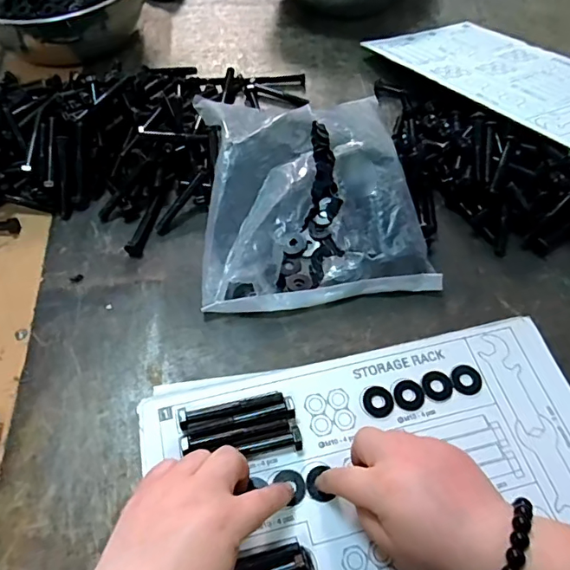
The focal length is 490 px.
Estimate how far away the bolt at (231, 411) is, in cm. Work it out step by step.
Endpoints: (179, 422), (282, 395)
True span ≈ 8.2 cm
Span in pixels = √((282 − 179)² + (422 − 395)²) = 106 px
Distance = focal length × true span / span in pixels = 490 × 8.2 / 106 = 37.9 cm
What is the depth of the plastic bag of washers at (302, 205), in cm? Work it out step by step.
Endpoints: (201, 275), (442, 275)
True span ≈ 24.3 cm
Span in pixels = 442 − 201 = 241 px
Distance = focal length × true span / span in pixels = 490 × 24.3 / 241 = 49.4 cm
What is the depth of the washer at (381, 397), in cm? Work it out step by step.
Endpoints: (378, 386), (378, 418)
True span ≈ 2.5 cm
Span in pixels = 418 − 386 = 32 px
Distance = focal length × true span / span in pixels = 490 × 2.5 / 32 = 38.3 cm
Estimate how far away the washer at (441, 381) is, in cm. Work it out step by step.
Endpoints: (421, 385), (452, 385)
True span ≈ 2.5 cm
Span in pixels = 452 − 421 = 31 px
Distance = focal length × true span / span in pixels = 490 × 2.5 / 31 = 39.5 cm
